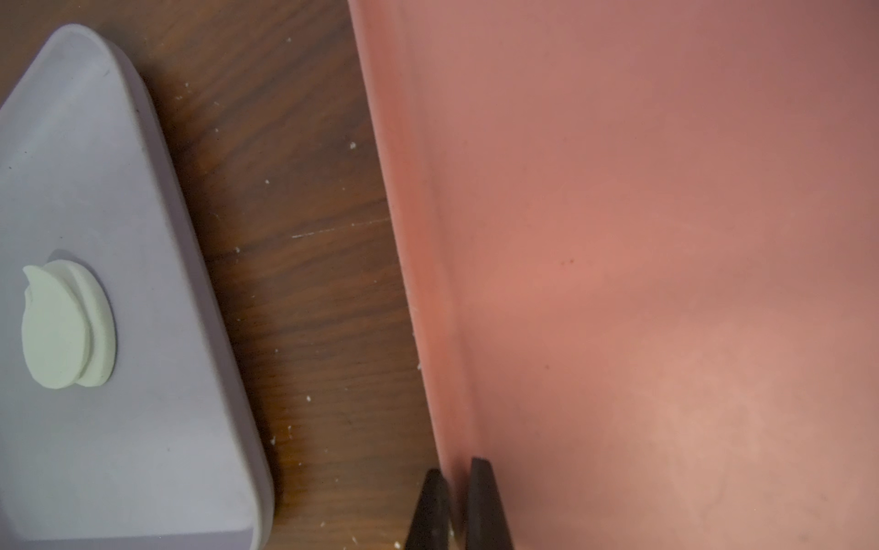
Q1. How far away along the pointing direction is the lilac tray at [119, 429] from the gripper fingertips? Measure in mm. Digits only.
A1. 49

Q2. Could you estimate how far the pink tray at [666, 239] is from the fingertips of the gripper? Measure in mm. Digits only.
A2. 85

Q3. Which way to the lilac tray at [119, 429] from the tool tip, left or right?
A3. left

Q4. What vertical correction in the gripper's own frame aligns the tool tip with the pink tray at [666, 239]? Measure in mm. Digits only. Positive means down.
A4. -63

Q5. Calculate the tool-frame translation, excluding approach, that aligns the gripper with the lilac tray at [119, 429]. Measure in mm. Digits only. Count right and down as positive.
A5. -168, 48

